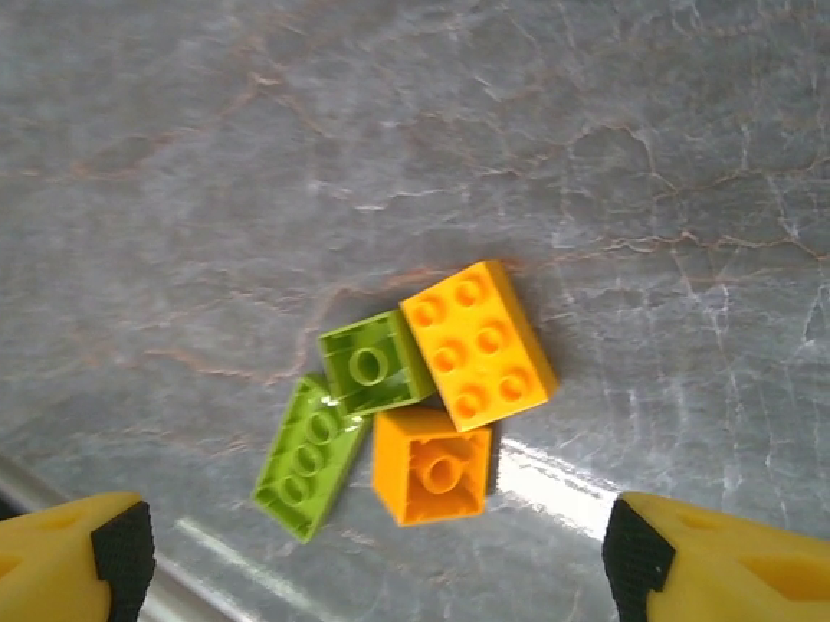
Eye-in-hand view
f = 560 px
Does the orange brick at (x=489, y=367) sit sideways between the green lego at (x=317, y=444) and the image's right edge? yes
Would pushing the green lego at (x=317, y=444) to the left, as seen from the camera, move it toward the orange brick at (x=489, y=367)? no
